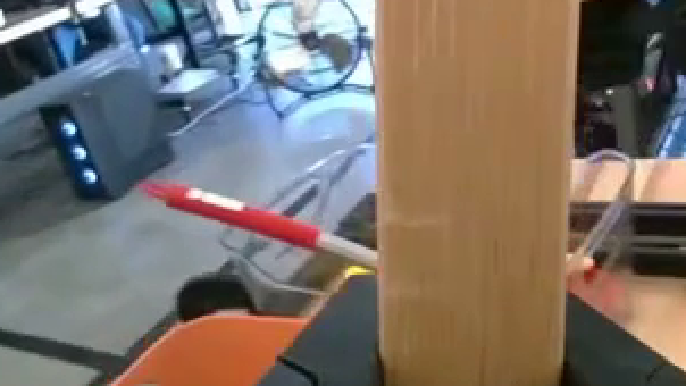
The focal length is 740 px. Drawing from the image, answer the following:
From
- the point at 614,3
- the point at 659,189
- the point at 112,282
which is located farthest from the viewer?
the point at 112,282

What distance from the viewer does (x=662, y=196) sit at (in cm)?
58.4

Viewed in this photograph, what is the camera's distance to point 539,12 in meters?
0.072

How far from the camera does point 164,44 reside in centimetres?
453.5

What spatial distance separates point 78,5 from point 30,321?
5.712 ft

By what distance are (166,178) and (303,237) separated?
3.201 m

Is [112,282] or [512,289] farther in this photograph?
[112,282]

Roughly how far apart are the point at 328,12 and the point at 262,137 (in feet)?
2.675

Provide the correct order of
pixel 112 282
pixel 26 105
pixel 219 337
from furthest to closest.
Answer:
pixel 26 105 → pixel 112 282 → pixel 219 337

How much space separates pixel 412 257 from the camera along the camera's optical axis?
7.6 centimetres

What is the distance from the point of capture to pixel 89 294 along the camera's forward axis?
2712 mm

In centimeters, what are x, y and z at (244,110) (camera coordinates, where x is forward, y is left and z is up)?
(432.0, 56.6, 48.4)

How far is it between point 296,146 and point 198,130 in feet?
2.877

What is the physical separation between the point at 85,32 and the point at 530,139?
13.542ft

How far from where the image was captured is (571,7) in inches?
2.81

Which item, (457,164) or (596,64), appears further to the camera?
(596,64)

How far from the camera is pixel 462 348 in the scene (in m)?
0.077

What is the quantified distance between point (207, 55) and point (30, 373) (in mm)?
2775

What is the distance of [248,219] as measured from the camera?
514mm

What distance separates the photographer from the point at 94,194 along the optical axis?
353.7 cm

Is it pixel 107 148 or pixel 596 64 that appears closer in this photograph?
pixel 596 64

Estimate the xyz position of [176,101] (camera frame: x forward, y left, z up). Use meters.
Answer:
(4.207, 0.933, 0.520)

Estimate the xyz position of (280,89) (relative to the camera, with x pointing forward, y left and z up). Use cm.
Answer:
(424.9, 35.1, 59.4)
